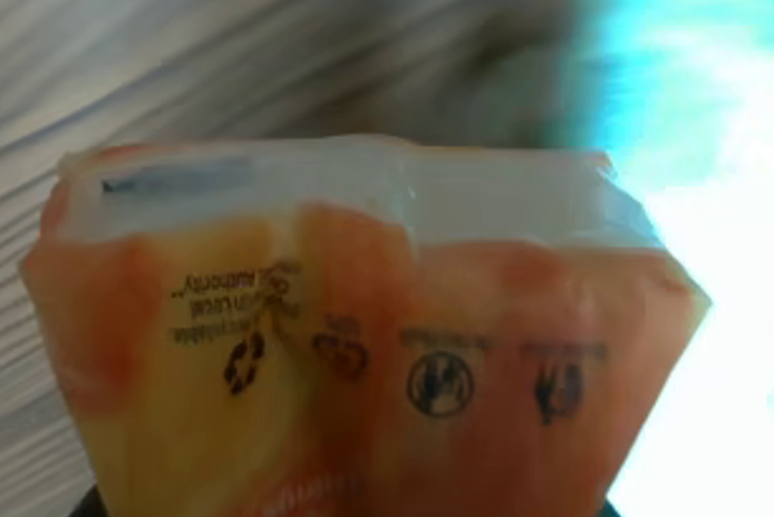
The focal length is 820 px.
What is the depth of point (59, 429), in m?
0.256
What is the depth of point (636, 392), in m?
0.060
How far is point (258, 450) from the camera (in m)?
0.065
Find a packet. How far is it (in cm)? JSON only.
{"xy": [369, 321], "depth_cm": 6.4}
